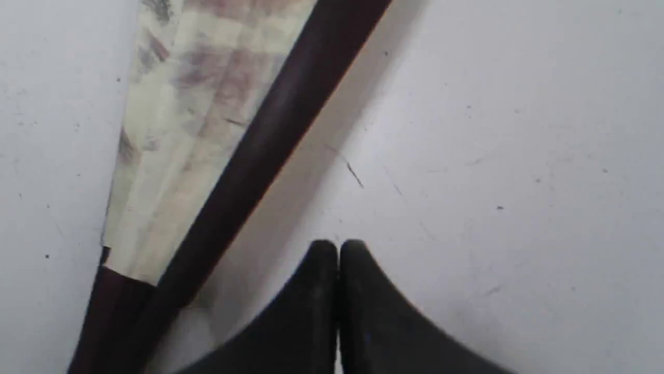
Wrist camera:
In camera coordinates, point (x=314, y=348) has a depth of 7 centimeters.
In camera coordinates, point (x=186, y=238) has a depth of 16 centimeters.
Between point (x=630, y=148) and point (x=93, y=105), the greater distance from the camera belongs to point (x=93, y=105).
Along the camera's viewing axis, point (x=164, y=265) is 16 centimeters out.
